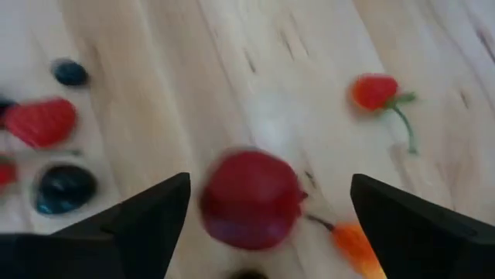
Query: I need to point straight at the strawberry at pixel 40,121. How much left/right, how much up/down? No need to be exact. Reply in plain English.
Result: I'd say 11cm to the left and 2cm up.
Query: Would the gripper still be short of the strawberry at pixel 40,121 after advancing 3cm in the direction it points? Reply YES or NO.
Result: NO
